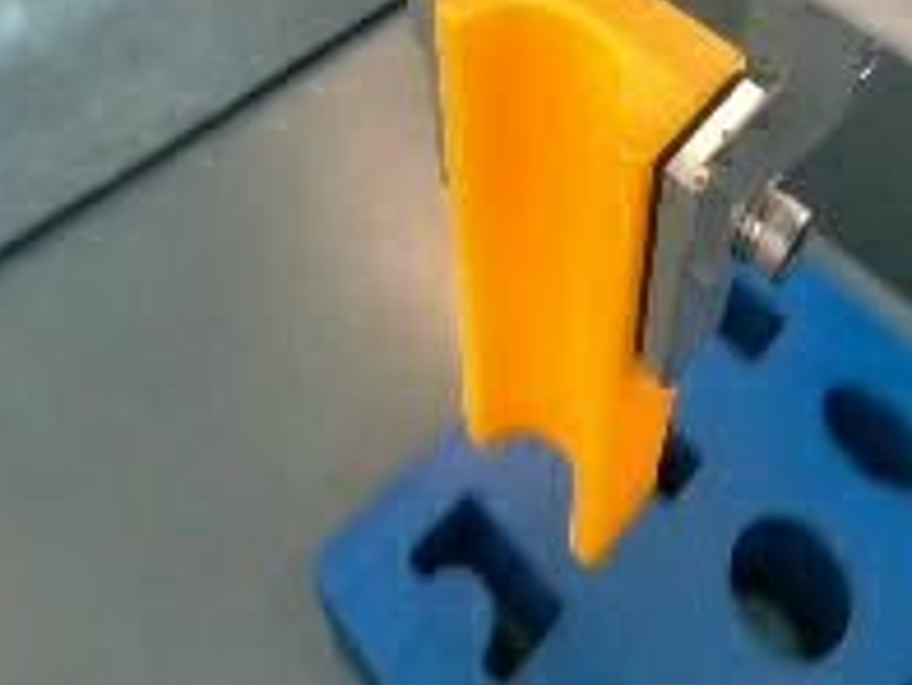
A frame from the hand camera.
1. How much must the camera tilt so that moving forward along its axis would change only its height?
41 deg
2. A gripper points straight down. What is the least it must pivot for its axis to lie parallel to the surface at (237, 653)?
90 deg
